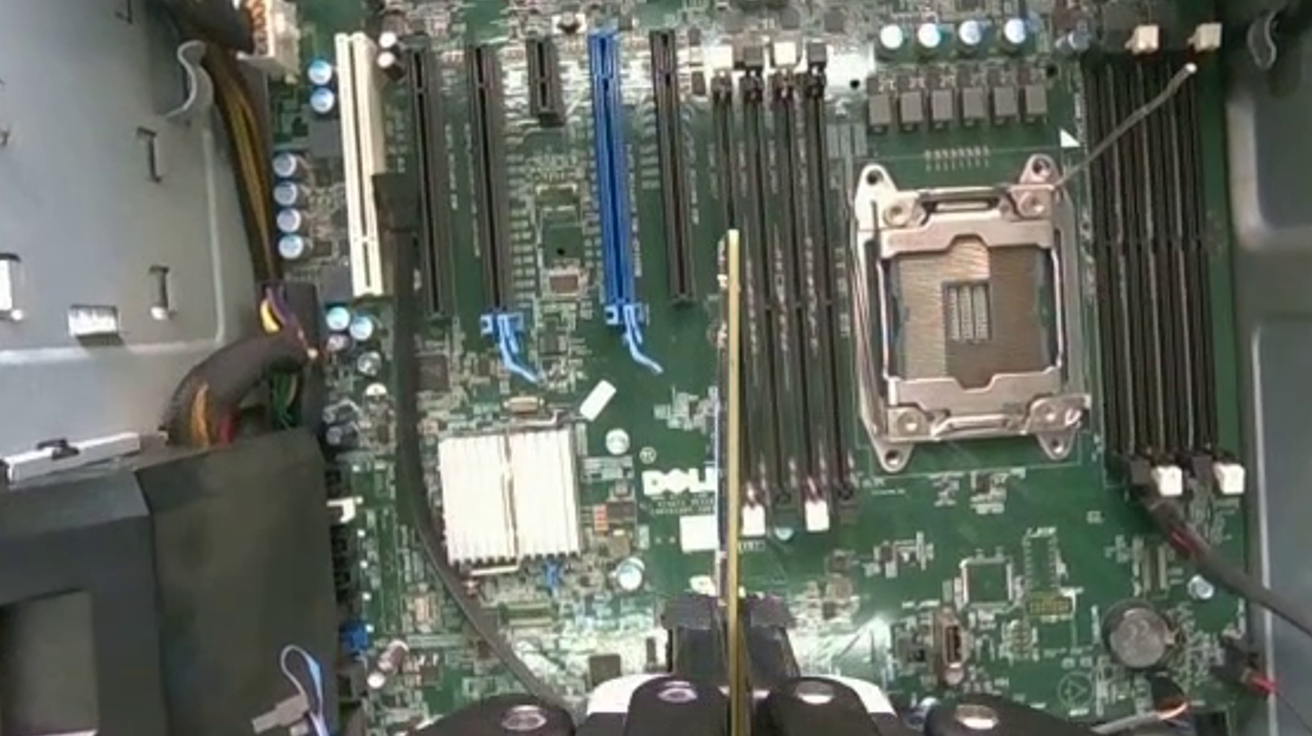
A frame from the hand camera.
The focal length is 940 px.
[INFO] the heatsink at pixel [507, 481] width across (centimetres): 5
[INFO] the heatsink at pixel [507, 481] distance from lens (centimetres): 32
